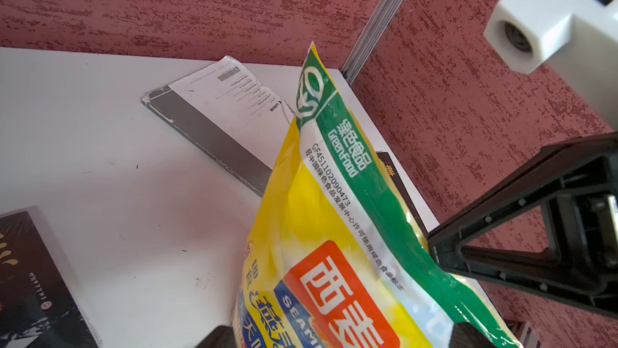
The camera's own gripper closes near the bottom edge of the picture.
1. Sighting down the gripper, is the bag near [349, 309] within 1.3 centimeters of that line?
no
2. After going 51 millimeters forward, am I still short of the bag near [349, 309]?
no
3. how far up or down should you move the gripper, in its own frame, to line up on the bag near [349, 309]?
down by 2.7 centimeters
